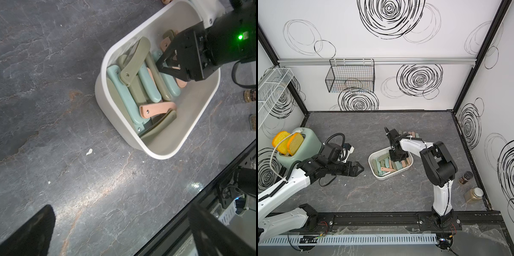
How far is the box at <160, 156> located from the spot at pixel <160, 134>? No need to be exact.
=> 66 mm
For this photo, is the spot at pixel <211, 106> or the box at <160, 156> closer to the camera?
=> the box at <160, 156>
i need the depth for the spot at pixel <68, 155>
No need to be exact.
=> 199 mm
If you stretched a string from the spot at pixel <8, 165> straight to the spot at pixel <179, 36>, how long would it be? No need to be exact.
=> 276 mm
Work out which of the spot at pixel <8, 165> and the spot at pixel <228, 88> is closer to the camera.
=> the spot at pixel <8, 165>
